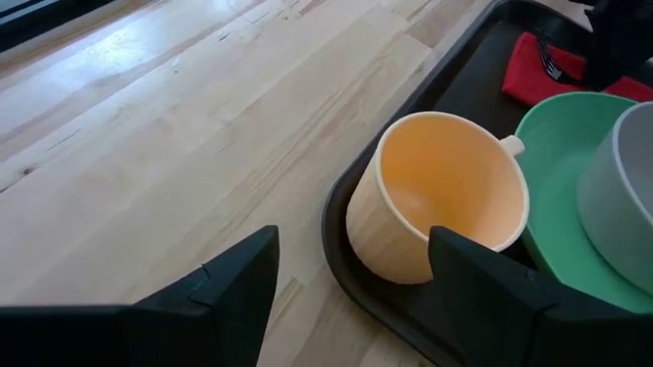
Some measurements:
Straight-line range from the fingertips to the cup @ (443, 179): 14.2 centimeters.
